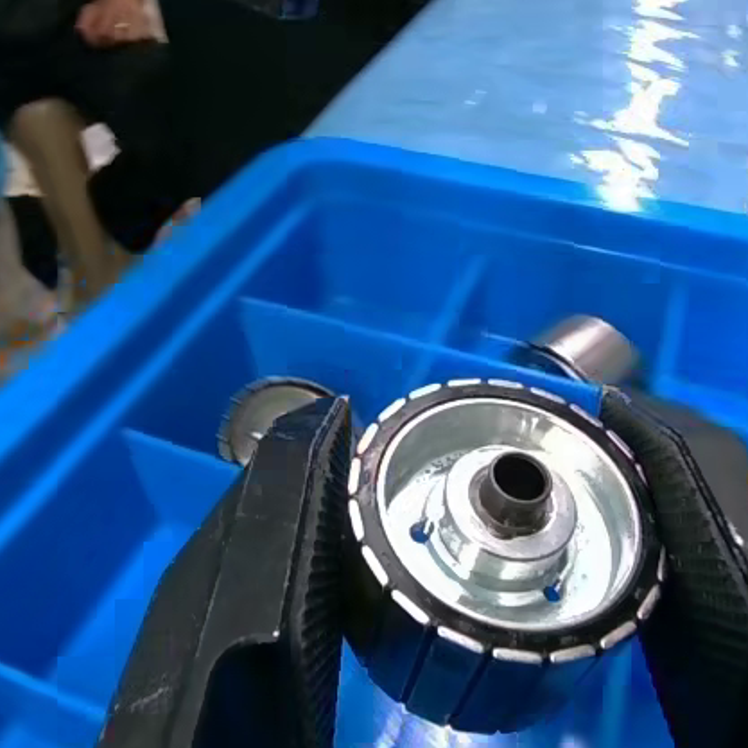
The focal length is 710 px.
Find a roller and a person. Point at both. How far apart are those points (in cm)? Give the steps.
Roller: pixel (503, 513), depth: about 7.2 cm
Person: pixel (99, 17), depth: about 90.7 cm
Difference across the image: about 57.7 cm
Depth difference = 90.7 - 7.2 = 83.5 cm
Distance = sqrt(difference across the image^2 + depth difference^2) = sqrt(57.7^2 + 83.5^2) = 101.5 cm
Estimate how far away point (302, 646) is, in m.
0.061
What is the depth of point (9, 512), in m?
0.129
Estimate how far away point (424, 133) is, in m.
0.343
